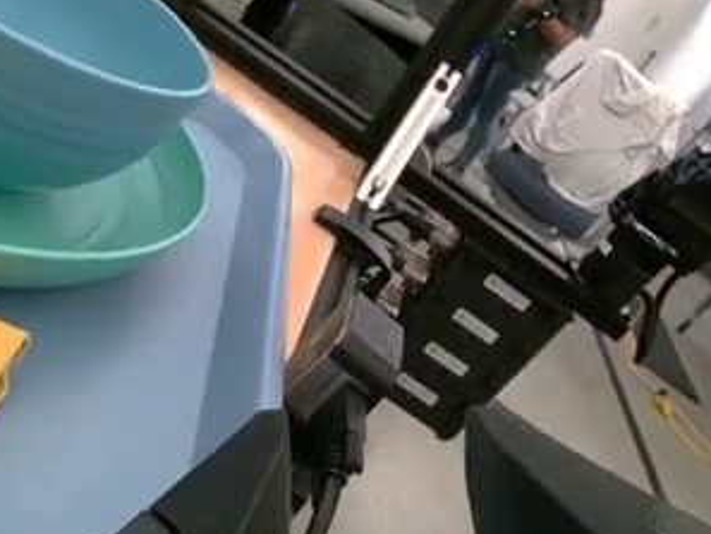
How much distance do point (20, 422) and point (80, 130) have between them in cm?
8.9

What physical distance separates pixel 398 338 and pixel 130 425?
4.04 inches

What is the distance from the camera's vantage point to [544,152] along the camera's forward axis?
3.33 m

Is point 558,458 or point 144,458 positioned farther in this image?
point 144,458

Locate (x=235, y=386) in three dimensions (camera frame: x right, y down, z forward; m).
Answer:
(-0.043, 0.042, 0.269)

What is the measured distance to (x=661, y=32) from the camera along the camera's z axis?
5114 mm

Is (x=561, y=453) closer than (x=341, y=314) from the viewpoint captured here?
Yes

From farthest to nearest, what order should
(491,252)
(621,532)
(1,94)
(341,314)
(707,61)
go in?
1. (707,61)
2. (491,252)
3. (341,314)
4. (1,94)
5. (621,532)

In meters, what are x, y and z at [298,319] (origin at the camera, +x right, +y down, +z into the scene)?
(-0.029, 0.026, 0.375)

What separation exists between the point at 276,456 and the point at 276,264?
10.30 inches

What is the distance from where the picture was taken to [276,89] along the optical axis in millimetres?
679

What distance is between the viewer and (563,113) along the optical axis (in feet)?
10.77

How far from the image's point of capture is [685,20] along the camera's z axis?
5.06 m

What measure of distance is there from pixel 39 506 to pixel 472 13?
0.55 meters

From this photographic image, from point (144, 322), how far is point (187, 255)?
0.222 ft

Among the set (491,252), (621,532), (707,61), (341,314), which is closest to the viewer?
(621,532)

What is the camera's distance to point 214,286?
0.34 metres

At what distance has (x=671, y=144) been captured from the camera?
10.853 feet

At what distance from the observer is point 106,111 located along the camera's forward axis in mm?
231

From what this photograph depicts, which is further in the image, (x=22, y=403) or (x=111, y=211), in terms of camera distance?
(x=111, y=211)

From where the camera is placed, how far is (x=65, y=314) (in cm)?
26.1

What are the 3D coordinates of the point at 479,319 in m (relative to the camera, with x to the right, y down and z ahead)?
(0.111, 0.049, 0.716)

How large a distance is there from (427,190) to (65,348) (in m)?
0.48
